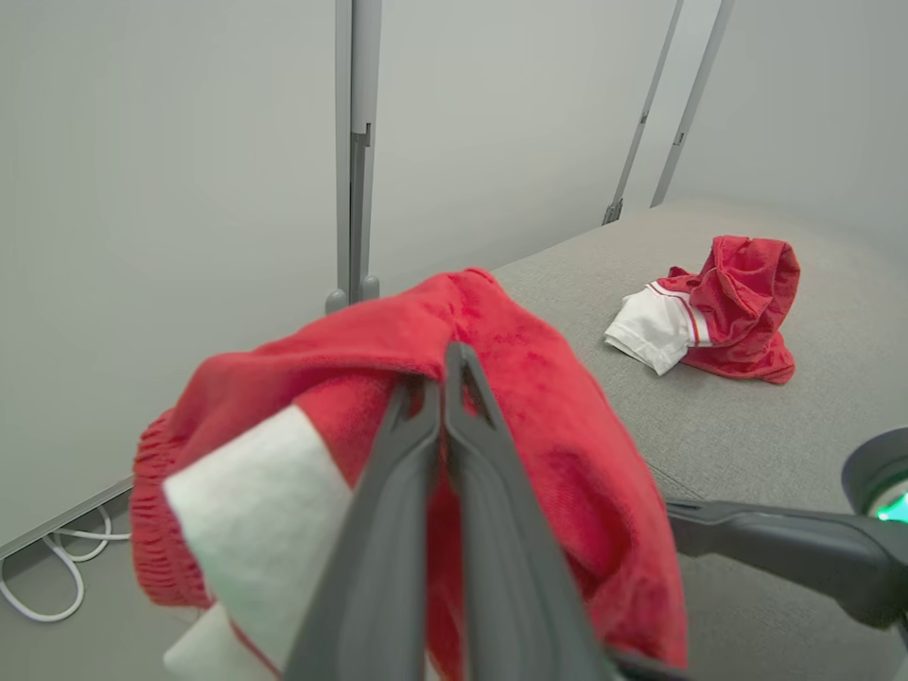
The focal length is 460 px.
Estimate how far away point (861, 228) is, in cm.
114.8
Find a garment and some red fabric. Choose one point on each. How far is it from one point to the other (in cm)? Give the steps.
Garment: at (700, 320), depth ≈ 44.5 cm
Red fabric: at (742, 289), depth ≈ 41.1 cm
Offset across the image ≈ 3.4 cm
Depth offset = 44.5 − 41.1 = 3.4 cm
Total distance = √(offset across the image² + depth offset²) = √(3.4² + 3.4²) = 4.8 cm
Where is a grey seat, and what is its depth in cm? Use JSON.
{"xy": [745, 441], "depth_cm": 40.9}
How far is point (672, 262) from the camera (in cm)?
70.8
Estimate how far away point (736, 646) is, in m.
0.363
